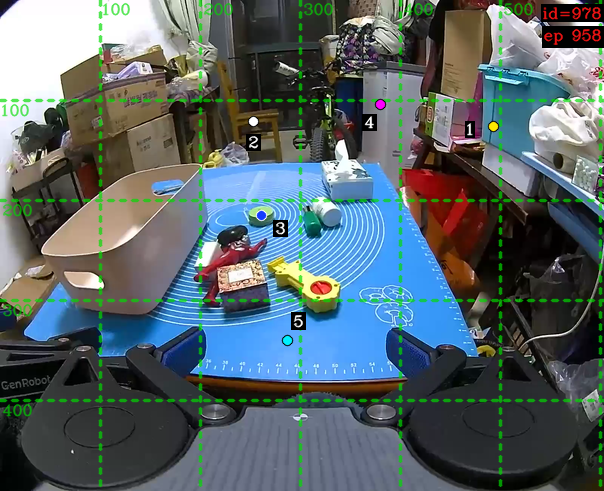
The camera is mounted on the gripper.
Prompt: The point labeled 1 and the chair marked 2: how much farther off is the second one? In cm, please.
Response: That's about 133.9 cm.

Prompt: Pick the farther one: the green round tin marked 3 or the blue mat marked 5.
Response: The green round tin is deeper.

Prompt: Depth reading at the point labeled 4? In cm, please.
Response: About 149.9 cm.

